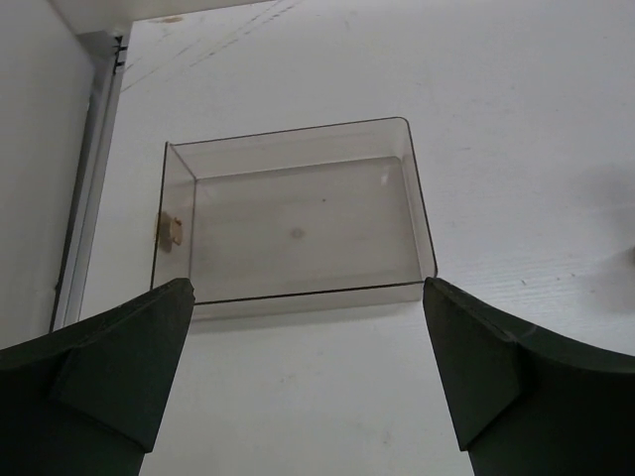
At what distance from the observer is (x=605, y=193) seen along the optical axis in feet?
1.199

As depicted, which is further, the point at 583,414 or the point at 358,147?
the point at 358,147

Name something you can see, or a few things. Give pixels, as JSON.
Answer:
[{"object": "clear box", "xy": [298, 223]}]

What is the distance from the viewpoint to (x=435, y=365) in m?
0.324

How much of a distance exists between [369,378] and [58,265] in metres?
0.392

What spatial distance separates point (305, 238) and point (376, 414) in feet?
0.556

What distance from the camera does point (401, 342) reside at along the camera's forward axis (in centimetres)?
33.4

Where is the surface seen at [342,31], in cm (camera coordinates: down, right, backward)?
(-26.8, 2.8, -48.6)

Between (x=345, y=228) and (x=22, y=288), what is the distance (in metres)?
0.348

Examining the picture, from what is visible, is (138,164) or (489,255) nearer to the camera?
(489,255)

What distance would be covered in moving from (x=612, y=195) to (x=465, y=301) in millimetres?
350

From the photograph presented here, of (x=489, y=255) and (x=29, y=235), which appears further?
(x=29, y=235)

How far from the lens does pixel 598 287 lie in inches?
13.12

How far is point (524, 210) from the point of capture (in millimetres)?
368

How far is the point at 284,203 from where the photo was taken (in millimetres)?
398

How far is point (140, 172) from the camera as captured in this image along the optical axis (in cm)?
43.6

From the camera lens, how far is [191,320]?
1.187ft

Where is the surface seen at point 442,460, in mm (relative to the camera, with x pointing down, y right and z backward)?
(168, 94, -297)
